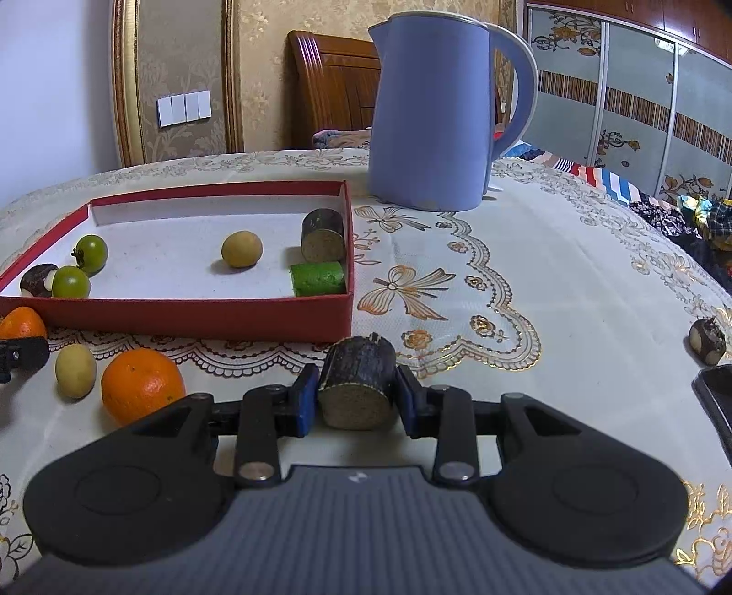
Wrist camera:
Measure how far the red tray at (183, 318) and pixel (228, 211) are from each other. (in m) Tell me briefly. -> I get 0.190m.
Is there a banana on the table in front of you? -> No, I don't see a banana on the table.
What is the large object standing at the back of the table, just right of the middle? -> It is a blue pitcher with a handle.
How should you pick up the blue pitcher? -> Grip its handle and keep it upright.
